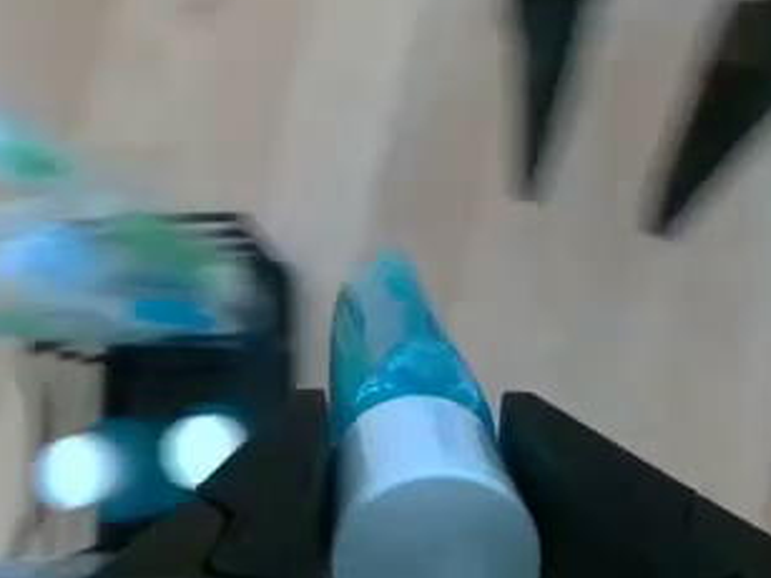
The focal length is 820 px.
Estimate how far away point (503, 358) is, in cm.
34.5
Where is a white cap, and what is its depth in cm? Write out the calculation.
Location: (435, 549)
Opposite edges: (337, 527), (533, 527)
Apparent size = 533 - 337 = 196 px
True size: about 2.0 cm
Depth = focal length * true size / apparent size = 820 * 2.0 / 196 = 8.4 cm
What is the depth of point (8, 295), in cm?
24.2
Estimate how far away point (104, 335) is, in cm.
25.0
